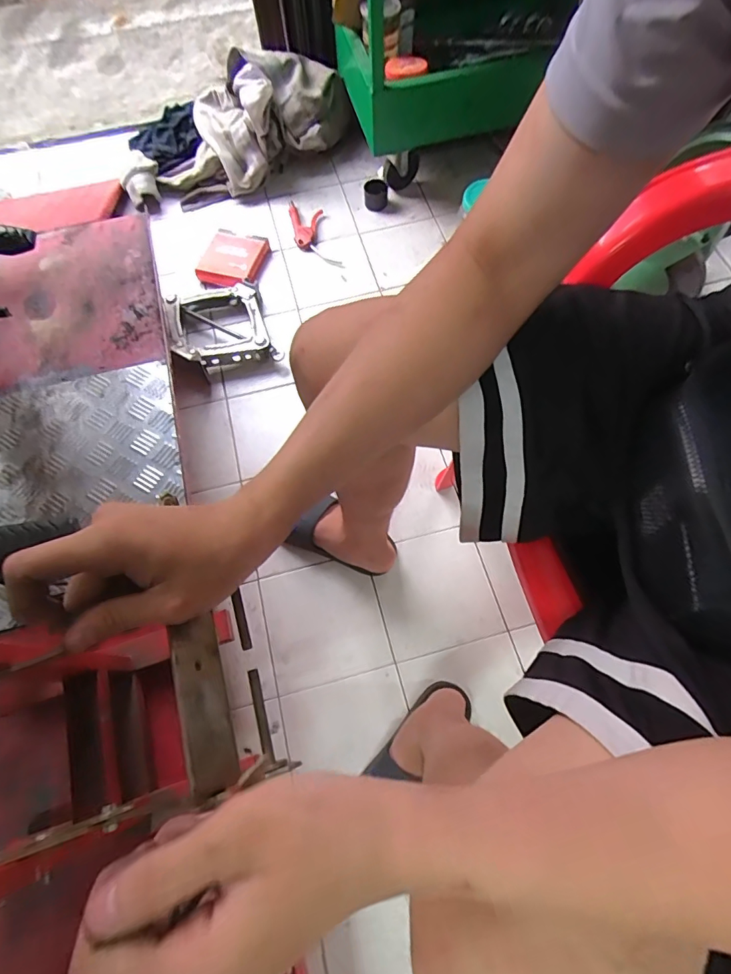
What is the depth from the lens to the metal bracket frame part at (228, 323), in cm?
100.3
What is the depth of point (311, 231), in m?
1.13
